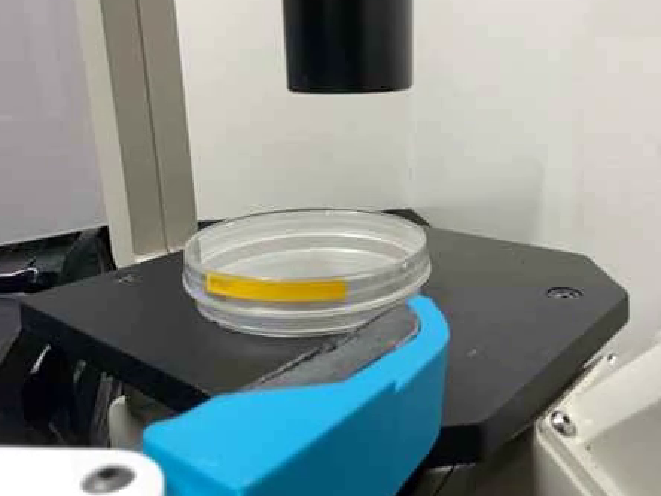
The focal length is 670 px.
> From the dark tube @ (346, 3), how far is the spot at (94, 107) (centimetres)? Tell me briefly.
Close to 15.7 centimeters.
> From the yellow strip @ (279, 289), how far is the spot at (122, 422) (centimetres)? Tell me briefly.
Close to 12.6 centimeters.
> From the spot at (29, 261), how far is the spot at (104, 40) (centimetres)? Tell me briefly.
Close to 14.1 centimeters.
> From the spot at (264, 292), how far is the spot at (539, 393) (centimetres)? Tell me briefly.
Close to 8.6 centimeters.
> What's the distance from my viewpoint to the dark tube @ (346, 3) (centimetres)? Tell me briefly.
20.9 centimeters.
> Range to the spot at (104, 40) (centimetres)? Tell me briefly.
29.8 centimeters.
